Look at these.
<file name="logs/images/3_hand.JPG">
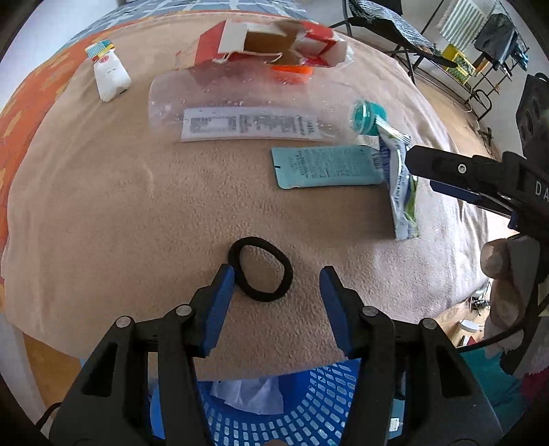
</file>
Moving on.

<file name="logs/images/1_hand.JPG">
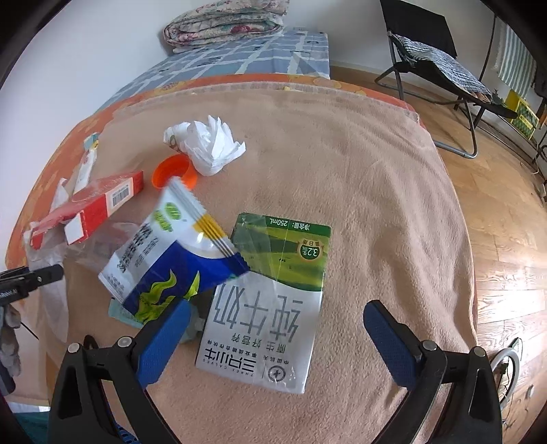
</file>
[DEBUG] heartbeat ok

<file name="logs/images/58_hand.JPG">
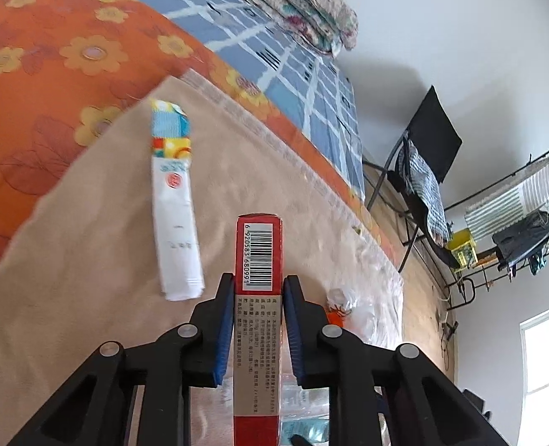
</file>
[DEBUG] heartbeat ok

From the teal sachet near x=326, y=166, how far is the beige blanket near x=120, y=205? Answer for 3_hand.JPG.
151 mm

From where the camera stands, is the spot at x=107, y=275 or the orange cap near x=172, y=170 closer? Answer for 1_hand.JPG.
the spot at x=107, y=275

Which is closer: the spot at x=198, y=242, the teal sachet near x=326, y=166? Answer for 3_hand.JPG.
the spot at x=198, y=242

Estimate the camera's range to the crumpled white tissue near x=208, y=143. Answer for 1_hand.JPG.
158 mm

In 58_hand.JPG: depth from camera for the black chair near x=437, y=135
1380 mm

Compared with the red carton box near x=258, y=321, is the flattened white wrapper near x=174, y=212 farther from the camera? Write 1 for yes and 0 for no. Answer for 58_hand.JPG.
1

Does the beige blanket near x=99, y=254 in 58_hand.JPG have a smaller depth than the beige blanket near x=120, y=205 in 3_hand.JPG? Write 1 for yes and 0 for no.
0

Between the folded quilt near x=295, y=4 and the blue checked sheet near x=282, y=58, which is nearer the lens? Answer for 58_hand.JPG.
the blue checked sheet

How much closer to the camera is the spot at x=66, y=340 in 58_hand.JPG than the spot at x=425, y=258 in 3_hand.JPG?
37 mm

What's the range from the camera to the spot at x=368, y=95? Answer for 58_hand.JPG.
1529 mm

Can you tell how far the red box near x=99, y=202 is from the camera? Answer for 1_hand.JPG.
120 mm

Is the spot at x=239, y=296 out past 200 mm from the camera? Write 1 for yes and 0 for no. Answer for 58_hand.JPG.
0

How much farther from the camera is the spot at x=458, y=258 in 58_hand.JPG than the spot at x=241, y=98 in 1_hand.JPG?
1511 mm

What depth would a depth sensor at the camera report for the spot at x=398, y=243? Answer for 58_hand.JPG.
1718 mm

